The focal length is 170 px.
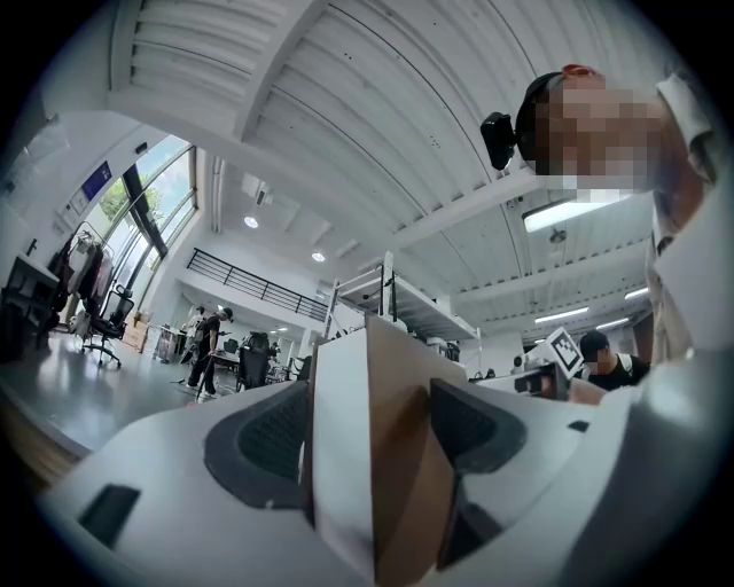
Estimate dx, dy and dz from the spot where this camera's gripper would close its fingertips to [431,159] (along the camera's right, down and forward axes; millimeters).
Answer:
(516, -1196, 1108)

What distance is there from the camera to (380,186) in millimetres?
1543

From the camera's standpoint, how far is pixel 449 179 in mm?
1351

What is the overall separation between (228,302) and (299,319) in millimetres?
2774

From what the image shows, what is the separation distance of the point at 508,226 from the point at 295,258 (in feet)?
24.138

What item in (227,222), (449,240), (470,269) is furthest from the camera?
(227,222)

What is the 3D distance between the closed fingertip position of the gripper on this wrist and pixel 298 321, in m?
7.284

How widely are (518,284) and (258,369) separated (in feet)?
12.295

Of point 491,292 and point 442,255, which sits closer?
point 442,255

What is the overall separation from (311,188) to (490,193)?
1607mm

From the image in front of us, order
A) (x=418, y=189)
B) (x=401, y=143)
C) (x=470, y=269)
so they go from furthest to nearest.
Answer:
1. (x=470, y=269)
2. (x=418, y=189)
3. (x=401, y=143)

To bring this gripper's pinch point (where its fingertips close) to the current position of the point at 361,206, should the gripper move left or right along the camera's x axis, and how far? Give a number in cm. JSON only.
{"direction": "left", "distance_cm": 9.8}

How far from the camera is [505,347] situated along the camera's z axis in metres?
4.674

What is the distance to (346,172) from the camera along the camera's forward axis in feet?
4.714

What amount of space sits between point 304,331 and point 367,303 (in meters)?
6.320

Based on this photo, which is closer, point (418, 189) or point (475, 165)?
point (475, 165)

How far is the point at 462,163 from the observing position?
1179 mm

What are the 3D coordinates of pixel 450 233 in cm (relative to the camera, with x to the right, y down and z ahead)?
(96.7, -73.4, 193.1)

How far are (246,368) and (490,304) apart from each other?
437.9 centimetres

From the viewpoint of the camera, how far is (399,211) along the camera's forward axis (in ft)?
5.864

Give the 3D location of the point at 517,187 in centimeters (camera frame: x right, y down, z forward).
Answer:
(125.3, -90.6, 106.8)

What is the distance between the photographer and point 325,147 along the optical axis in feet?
3.998

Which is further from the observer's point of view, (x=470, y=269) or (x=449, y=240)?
(x=470, y=269)

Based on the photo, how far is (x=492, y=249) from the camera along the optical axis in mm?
2005

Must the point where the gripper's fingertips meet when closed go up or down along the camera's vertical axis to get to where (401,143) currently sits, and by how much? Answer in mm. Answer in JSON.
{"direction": "up", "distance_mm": 1270}

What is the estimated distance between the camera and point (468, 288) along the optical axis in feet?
9.749

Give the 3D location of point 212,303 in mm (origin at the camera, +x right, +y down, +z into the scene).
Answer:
(-6026, 363, 5309)
